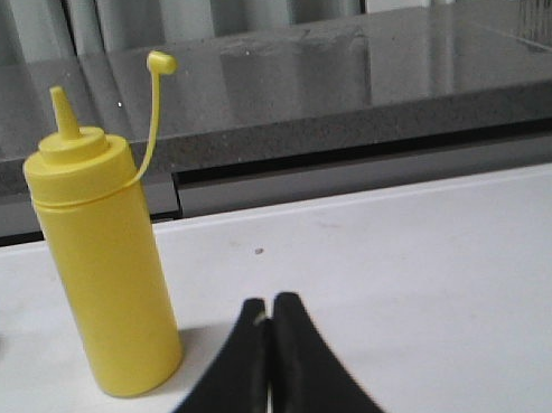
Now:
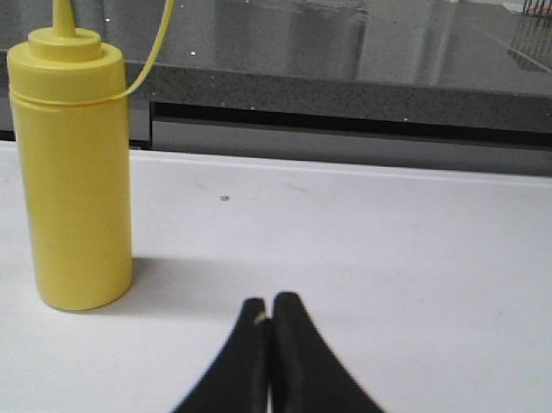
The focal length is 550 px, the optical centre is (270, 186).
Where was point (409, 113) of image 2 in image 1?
[422, 127]
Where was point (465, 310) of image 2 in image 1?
[519, 317]
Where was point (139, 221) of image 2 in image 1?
[181, 291]
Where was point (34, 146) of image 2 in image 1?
[63, 246]
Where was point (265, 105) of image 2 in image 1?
[280, 151]
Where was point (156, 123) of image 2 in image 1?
[182, 192]
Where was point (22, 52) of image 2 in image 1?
[36, 162]
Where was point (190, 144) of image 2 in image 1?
[218, 204]
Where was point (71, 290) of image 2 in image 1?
[125, 376]
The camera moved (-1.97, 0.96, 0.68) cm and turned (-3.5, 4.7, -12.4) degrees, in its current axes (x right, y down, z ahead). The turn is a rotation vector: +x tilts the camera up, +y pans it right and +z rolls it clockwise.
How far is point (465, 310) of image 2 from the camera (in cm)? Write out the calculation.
Same point in image 1: (519, 317)
Lens distortion: small
Corrected for the turn = (519, 317) rotated by (3.5, -4.7, 12.4) degrees = (435, 322)
Disparity in x = 435 − 465 = -30 px
Pixels from centre = 435 − 270 = 165 px
Depth = (focal length × move right − pixels from centre × move ahead) ÷ disparity = (550 × (-1.97) − 165 × 0.68) ÷ (-30) = (-1083.5 − 112.2) ÷ (-30) = -1195.7 ÷ (-30) = 39.9 cm
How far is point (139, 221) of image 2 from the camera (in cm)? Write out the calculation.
Same point in image 1: (181, 291)
Lens distortion: small
Corrected for the turn = (181, 291) rotated by (3.5, -4.7, 12.4) degrees = (118, 232)
Disparity in x = 118 − 139 = -21 px
Pixels from centre = 118 − 270 = -152 px
Depth = (focal length × move right − pixels from centre × move ahead) ÷ disparity = (550 × (-1.97) − (-152) × 0.68) ÷ (-21) = (-1083.5 − (-103.36)) ÷ (-21) = -980.14 ÷ (-21) = 46.7 cm
